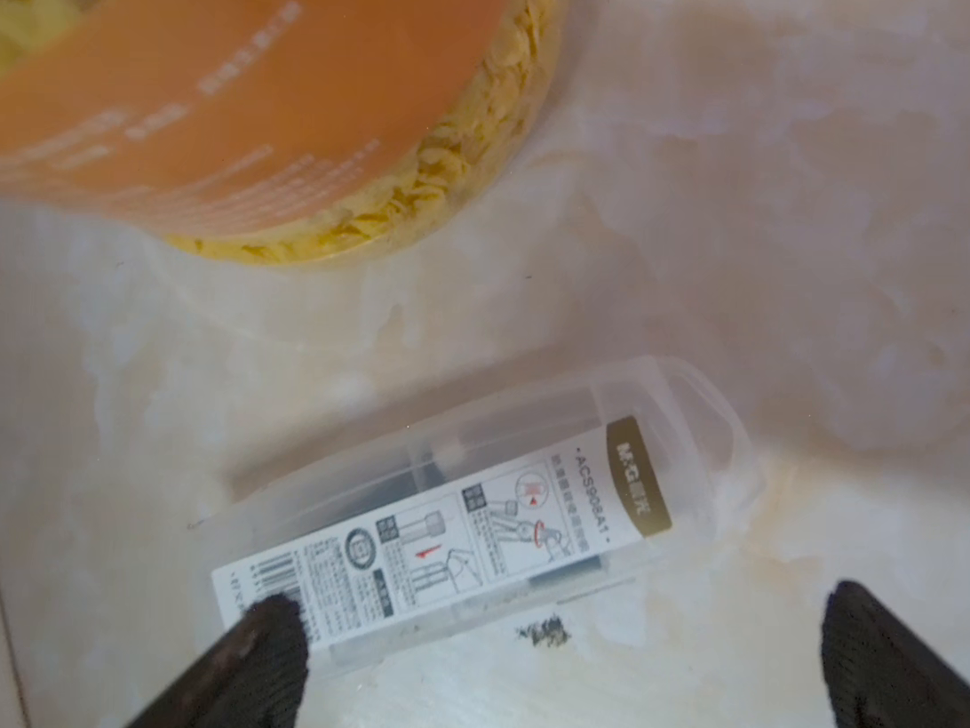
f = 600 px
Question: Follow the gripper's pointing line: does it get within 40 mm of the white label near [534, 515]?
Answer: Yes.

